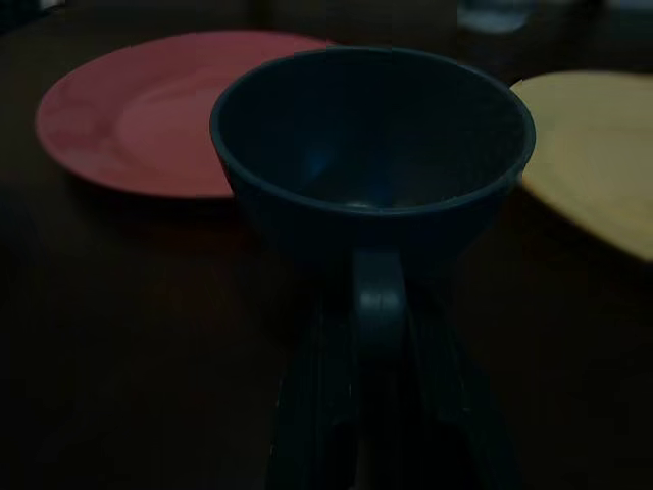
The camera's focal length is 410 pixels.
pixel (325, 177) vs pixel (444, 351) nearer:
pixel (444, 351)
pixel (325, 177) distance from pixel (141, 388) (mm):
101
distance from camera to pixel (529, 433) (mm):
123
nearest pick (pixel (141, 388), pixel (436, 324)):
pixel (436, 324)
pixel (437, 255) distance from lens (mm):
102
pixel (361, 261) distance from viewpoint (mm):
89
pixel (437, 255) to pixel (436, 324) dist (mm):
25
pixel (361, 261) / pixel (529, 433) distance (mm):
82
